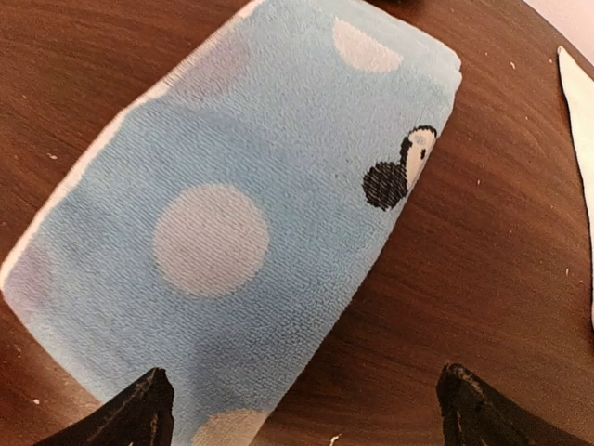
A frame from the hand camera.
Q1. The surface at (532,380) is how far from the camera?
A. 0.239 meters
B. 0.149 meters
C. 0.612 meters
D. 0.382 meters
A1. B

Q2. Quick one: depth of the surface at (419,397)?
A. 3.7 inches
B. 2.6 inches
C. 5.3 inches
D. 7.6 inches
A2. C

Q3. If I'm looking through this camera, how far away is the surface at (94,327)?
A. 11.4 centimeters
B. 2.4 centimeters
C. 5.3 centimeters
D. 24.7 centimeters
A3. A

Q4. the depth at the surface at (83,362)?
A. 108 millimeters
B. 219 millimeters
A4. A

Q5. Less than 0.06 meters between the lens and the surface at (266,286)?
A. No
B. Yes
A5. A

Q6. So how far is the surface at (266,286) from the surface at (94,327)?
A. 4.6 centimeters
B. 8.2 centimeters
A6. B

